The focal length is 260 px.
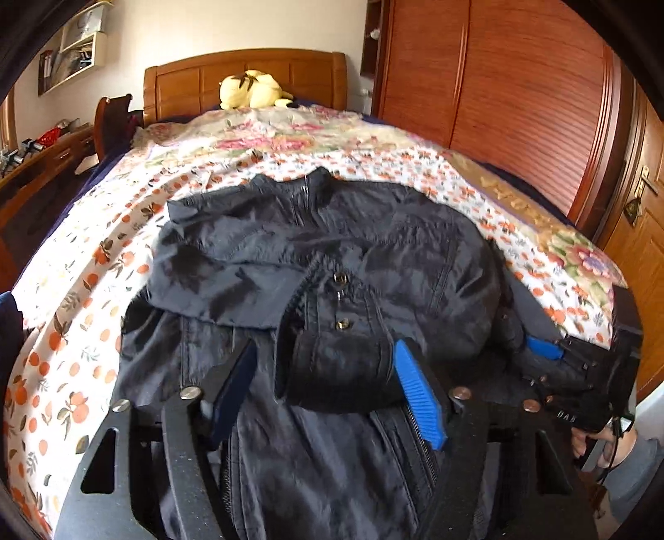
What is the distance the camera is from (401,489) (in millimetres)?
122

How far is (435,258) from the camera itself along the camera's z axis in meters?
0.28

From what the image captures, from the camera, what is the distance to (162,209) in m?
0.43

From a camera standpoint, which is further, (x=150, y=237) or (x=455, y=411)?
(x=150, y=237)

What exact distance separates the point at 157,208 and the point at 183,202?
0.12 m

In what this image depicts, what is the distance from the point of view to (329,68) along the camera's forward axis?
1395 millimetres

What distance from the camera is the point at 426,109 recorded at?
1.03m

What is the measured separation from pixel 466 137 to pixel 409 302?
1034 mm

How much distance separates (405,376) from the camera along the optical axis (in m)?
0.10

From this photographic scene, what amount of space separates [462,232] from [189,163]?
752mm

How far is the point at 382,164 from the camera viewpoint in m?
0.68

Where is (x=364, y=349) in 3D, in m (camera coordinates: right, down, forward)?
(0.025, 0.045, 0.158)

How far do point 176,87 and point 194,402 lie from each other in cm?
191.6

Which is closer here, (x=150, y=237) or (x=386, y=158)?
(x=150, y=237)

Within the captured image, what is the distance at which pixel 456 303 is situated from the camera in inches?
8.81

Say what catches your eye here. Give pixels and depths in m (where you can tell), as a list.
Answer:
- floral quilt (270,137): 0.896 m
- sleeve cuff (336,366): 0.152 m
- black jacket (324,249): 0.314 m
- wooden wardrobe (519,92)
- yellow plush toy (253,89): 1.180 m

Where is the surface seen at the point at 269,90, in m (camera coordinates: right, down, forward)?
(-0.333, -1.126, 1.201)

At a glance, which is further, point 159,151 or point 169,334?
point 159,151
